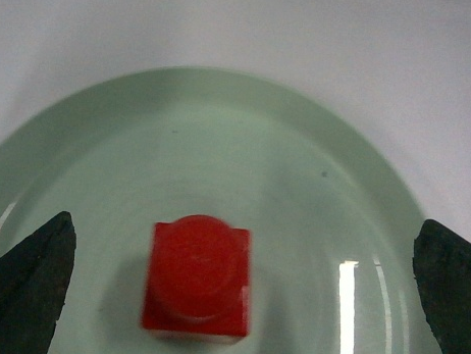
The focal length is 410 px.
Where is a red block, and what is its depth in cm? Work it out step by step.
Pixel: (196, 277)
Edges: (147, 271), (250, 283)
Size in the image = √((250 - 147)² + (283 - 271)²) = 104 px
Real size ≈ 2.7 cm
Distance = focal length · real size / size in the image = 410 · 2.7 / 104 = 10.6 cm
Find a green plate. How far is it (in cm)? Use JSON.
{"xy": [79, 166], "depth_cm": 17.0}
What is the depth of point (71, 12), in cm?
23.0
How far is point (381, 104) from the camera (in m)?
0.20
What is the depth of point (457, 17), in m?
0.24
